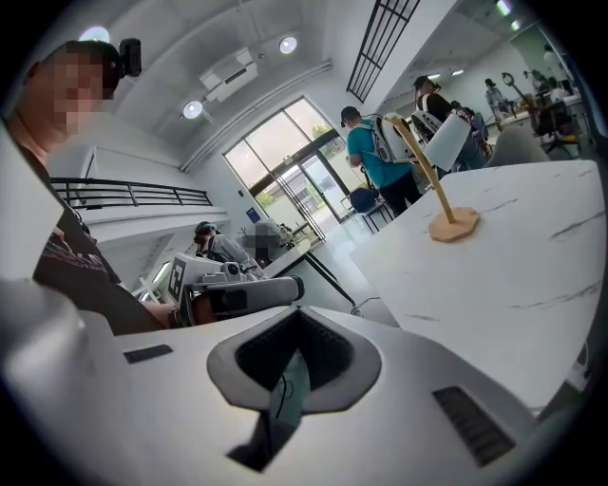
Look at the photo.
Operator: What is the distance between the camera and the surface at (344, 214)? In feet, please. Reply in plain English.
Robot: I'd estimate 14.8 ft.
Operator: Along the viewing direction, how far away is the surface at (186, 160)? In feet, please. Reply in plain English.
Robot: Approximately 11.7 ft.
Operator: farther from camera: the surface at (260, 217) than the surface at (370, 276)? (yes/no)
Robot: yes
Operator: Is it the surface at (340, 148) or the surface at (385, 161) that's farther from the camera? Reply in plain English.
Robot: I think the surface at (340, 148).
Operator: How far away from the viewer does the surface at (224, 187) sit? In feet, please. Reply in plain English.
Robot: Maybe 13.7 ft.
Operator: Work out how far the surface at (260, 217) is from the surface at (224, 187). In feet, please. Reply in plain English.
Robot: roughly 5.2 ft
